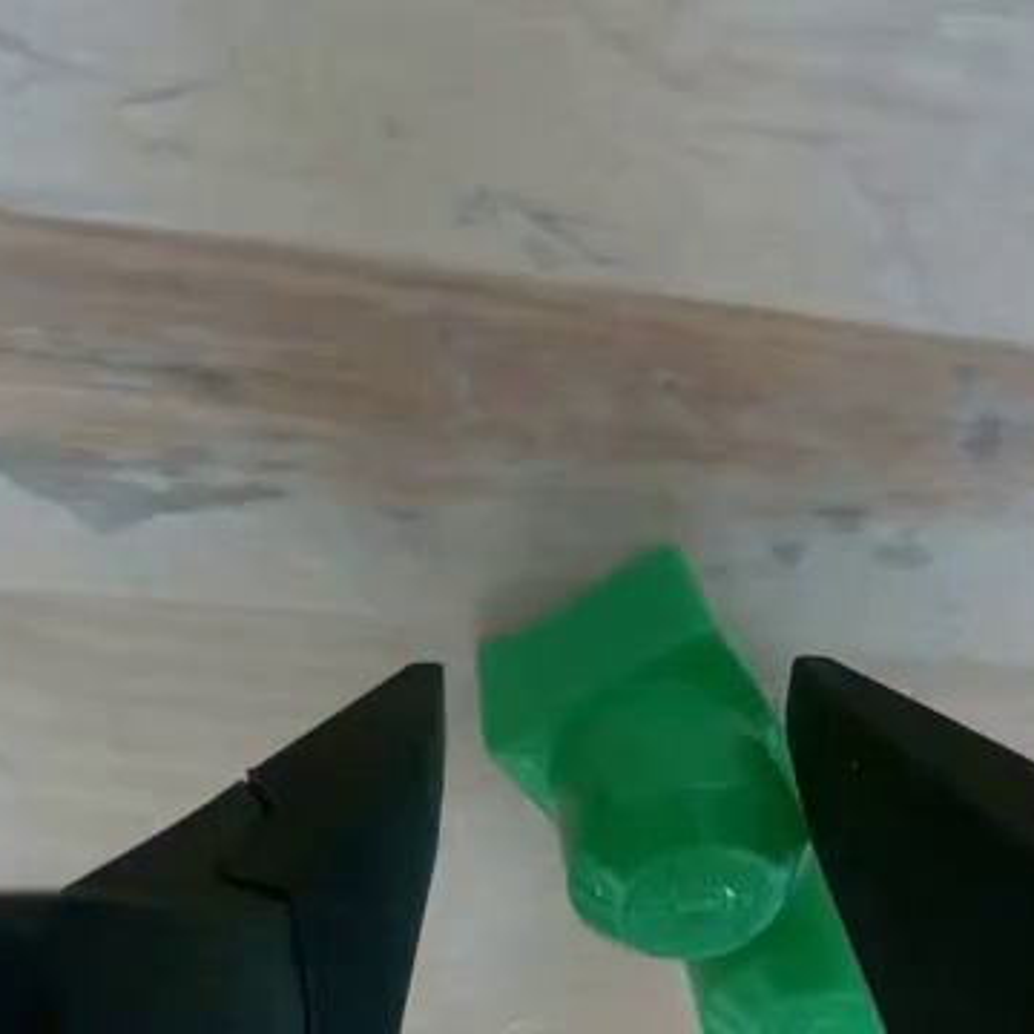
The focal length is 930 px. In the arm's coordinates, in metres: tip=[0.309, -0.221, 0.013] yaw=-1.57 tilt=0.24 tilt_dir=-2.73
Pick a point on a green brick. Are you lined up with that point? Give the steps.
Green brick: pixel (662, 791)
Spot straight below the gripper: (613, 688)
Error right in the image: about 0.003 m
Error up in the image: about -0.001 m
Image right, in the arm's axes = (cos(yaw), sin(yaw)) = (cos(-1.57), sin(-1.57)) = (0.001, -1.000)
Image up, in the arm's axes = (-sin(yaw), cos(yaw)) = (1.000, 0.001)
Move = error right * image right + error up * image up = 0.003 * (0.001, -1.000) + (-0.001) * (1.000, 0.001) = (-0.001, -0.003) m
Target = tip + move = (0.309, -0.221) + (-0.001, -0.003) = (0.308, -0.224) m
Distance to move = sqrt((-0.001)^2 + (-0.003)^2) = 0.003 m
Lined up (within 0.02 m)? 0.003 < 0.02, so yes
